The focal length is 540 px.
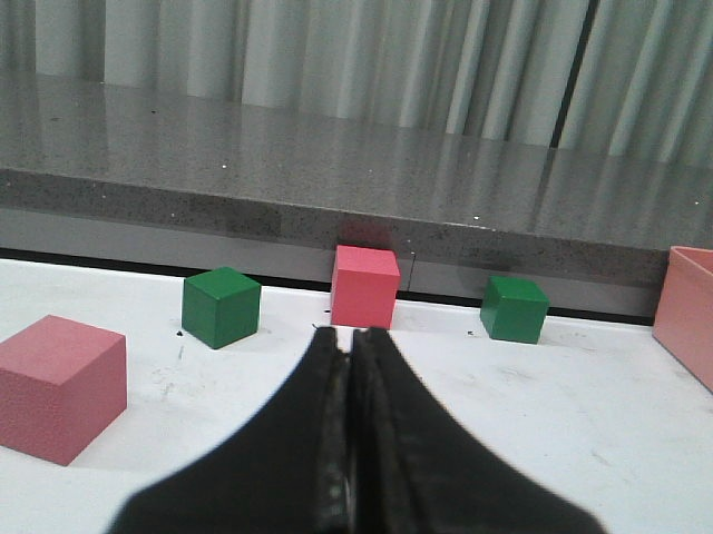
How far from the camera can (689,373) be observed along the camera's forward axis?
54.3 cm

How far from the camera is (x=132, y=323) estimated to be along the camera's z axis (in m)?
0.487

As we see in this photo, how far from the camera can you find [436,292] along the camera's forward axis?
2.018 ft

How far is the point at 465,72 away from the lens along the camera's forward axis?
1132mm

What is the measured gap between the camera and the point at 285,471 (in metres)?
0.064

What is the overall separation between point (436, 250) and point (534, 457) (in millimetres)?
241

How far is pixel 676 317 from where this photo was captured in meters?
0.562

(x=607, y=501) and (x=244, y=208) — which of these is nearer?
(x=607, y=501)

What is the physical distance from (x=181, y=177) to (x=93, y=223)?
3.89 inches

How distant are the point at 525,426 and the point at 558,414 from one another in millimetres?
40

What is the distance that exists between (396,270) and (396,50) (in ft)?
2.456

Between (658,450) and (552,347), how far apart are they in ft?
0.467

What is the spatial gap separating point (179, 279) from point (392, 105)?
0.729 metres

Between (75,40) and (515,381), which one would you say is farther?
(75,40)

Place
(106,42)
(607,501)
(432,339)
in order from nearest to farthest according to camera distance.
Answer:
(607,501) → (432,339) → (106,42)

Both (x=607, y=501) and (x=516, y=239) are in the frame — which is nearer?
(x=607, y=501)

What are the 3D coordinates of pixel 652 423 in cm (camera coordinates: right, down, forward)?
(24.5, 15.0, 45.7)

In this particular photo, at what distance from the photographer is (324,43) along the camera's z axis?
1.124 meters

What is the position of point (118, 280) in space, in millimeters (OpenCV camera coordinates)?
(-241, 39, 554)

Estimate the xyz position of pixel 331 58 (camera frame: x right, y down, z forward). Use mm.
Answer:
(-53, -379, 1127)

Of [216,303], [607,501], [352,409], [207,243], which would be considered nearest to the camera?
[352,409]

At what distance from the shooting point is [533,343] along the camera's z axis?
1.814 ft

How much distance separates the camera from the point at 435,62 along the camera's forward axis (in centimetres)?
114.2
